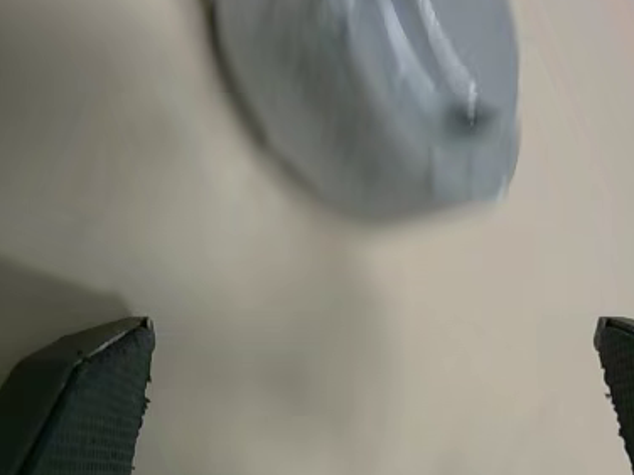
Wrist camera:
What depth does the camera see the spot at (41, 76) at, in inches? ~3.7 inches.
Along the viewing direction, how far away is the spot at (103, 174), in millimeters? ~100 millimeters.
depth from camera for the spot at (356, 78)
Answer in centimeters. ~11.3 centimeters.
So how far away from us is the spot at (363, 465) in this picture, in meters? ~0.132 meters.
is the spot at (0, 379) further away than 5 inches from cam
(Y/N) N.
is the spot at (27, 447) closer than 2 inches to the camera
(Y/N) N.
